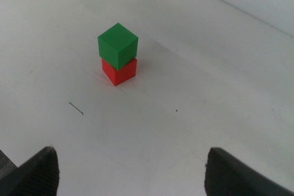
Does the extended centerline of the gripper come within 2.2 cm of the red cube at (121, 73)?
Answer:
no
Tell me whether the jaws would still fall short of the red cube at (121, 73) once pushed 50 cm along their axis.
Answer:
no
